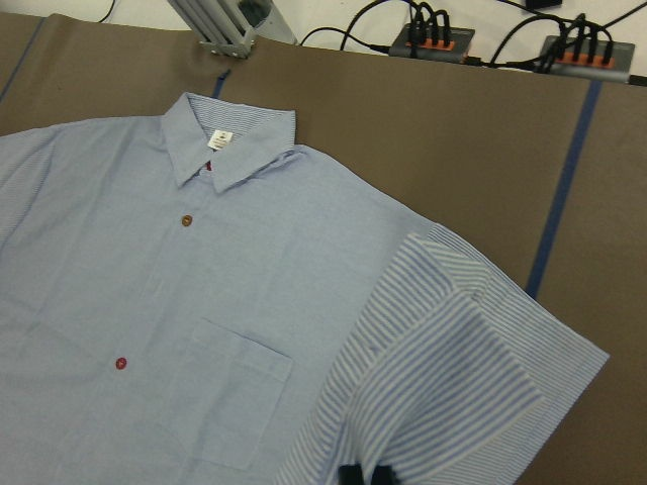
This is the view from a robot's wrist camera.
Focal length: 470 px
[request] Does point 304,444 appear closer to the camera than point 24,253 in this picture?
[reply] yes
[request] What is the distance between the camera and point 621,89? (in millimeters)
[reply] about 414mm
[request] Checking: how far is point 290,274 from my camera right now? (in millimeters)
[reply] about 466mm
[request] From the camera's point of view, which is nearer: point 453,304 or point 190,205?
[reply] point 453,304
